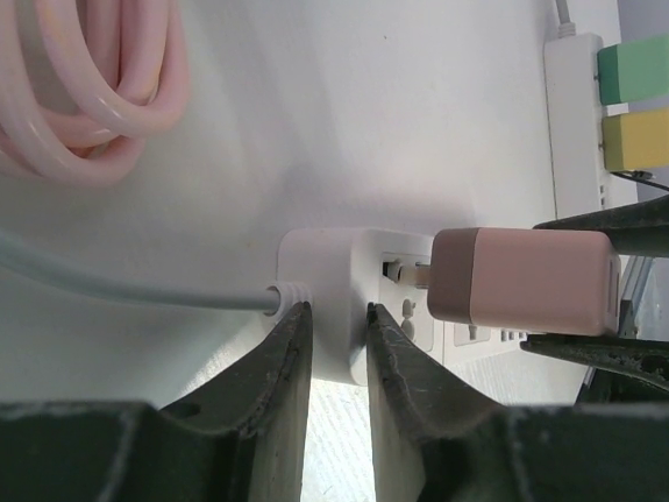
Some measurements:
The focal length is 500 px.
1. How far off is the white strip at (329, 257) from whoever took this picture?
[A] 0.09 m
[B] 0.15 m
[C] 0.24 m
B
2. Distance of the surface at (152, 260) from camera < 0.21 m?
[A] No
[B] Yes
B
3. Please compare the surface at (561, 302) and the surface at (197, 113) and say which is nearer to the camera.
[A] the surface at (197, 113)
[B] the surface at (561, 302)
B
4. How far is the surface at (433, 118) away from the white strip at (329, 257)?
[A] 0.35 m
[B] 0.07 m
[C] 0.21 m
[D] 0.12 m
D
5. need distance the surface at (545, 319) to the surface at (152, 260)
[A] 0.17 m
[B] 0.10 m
B
